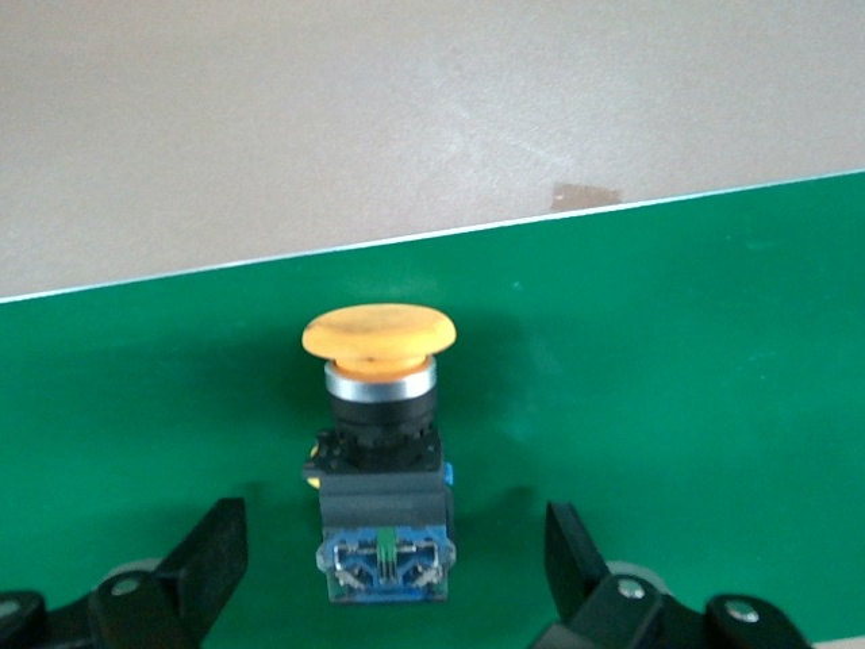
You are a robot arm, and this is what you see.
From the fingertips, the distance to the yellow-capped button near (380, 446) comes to 4.3 cm.
